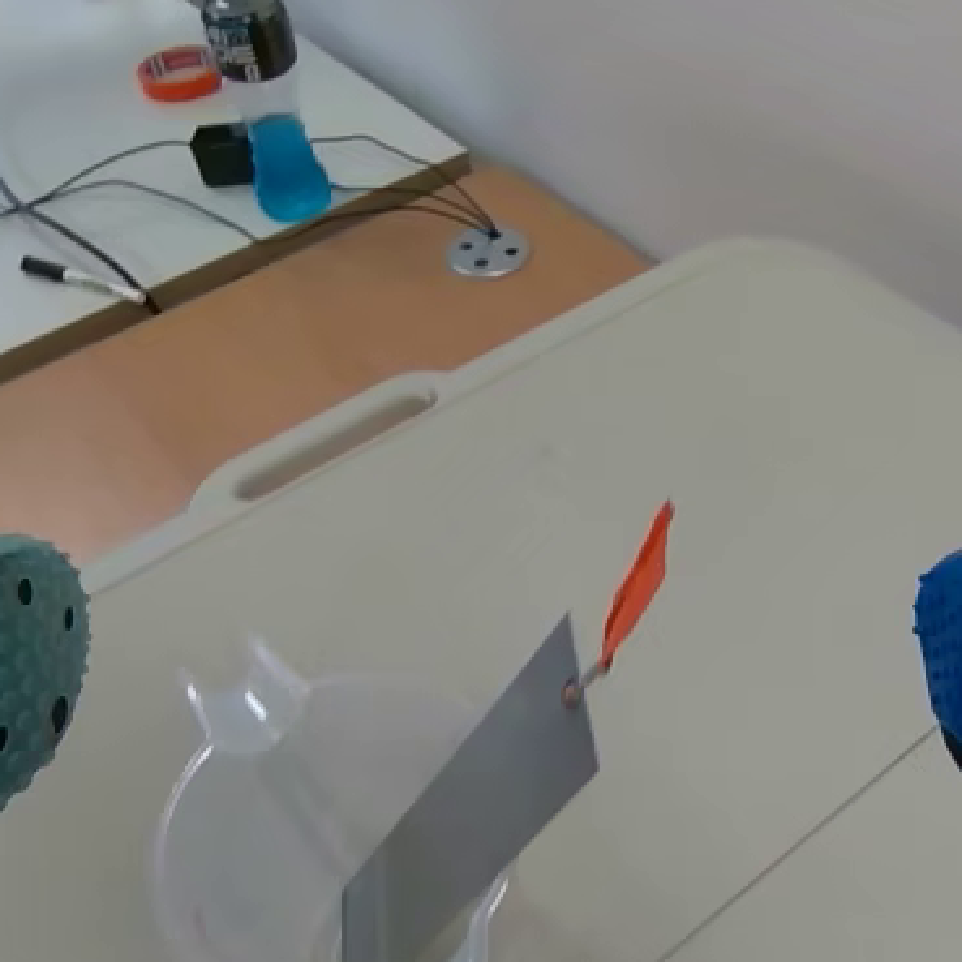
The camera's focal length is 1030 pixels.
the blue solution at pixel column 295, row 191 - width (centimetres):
6
